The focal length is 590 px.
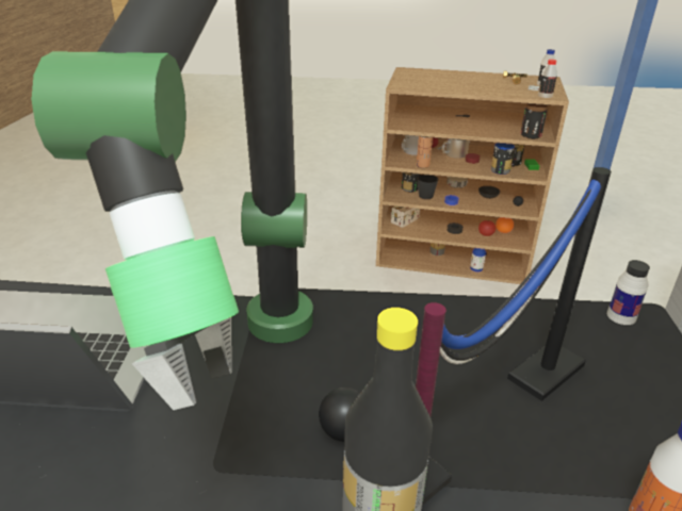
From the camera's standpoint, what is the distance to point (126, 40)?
419mm

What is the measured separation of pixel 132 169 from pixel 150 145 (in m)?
0.021

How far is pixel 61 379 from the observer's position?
68.9 centimetres

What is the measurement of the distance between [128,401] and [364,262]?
194.6 centimetres

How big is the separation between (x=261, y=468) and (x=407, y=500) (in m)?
0.232

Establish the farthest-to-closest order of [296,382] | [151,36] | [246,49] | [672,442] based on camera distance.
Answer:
[296,382] > [246,49] > [672,442] > [151,36]

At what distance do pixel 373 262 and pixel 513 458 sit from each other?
1.948 meters

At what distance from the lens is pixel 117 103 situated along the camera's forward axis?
39.0 cm

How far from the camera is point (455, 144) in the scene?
2.417m

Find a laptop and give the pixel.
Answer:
[12, 352]

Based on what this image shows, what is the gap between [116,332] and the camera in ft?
2.880

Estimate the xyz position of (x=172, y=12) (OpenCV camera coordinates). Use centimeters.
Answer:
(-12.7, -18.3, 44.2)

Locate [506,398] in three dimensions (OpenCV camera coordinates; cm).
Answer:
(22.1, 19.2, 79.8)

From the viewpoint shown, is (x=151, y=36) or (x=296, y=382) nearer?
(x=151, y=36)

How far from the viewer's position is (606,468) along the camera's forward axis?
2.320ft

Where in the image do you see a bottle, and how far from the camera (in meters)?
(678, 470), 0.569 meters

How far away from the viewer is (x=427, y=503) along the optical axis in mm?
663

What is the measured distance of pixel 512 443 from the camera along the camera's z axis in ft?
2.413

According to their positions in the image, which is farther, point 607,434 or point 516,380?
point 516,380
